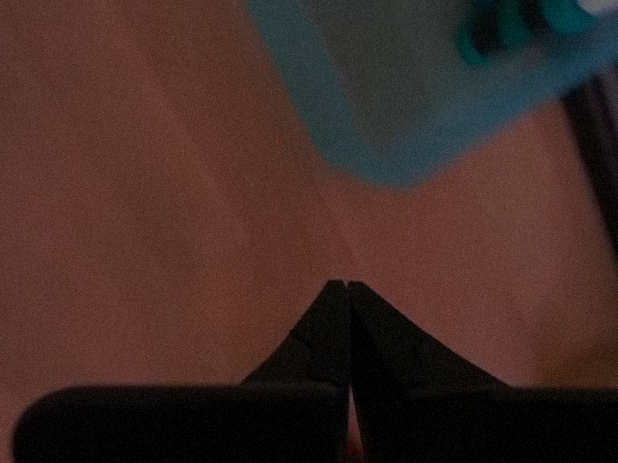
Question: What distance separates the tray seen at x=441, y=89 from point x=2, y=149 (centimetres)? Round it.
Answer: 24 cm.

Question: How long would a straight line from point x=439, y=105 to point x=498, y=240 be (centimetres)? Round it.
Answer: 10 cm.

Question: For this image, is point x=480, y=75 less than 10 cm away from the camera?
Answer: No.

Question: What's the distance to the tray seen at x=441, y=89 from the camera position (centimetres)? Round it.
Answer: 26 cm.

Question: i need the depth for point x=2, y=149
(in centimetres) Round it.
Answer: 19 cm.

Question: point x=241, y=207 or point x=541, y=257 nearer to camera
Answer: Point x=241, y=207.

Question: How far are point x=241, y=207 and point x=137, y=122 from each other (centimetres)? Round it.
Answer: 7 cm.

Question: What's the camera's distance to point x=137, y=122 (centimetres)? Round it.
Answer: 21 cm.

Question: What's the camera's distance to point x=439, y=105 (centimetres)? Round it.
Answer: 26 cm.

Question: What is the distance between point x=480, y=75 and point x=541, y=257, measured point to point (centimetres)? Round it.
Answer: 14 cm.

